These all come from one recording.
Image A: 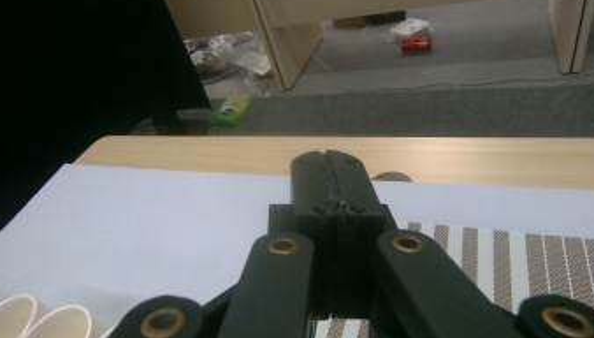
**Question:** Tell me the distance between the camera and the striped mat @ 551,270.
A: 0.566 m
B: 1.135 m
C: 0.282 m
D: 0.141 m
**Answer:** C

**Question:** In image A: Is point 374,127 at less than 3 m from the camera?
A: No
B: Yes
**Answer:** B

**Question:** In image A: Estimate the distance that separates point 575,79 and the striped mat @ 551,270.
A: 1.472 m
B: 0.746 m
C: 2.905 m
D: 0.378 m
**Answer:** A

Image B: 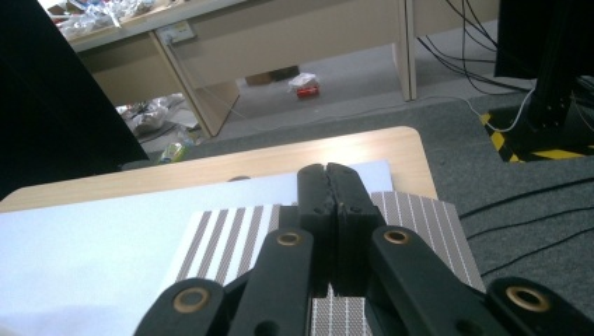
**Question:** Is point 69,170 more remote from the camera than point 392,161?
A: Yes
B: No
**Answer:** A

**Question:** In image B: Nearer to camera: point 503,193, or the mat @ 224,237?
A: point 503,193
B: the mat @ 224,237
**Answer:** B

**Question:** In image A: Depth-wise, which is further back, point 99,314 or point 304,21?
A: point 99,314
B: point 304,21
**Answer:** B

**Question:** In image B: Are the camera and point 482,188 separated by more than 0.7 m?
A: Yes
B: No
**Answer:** A

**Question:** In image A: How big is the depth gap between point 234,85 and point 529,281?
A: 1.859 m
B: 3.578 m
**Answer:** A

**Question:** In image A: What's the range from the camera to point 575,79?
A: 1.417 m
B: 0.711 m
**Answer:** A

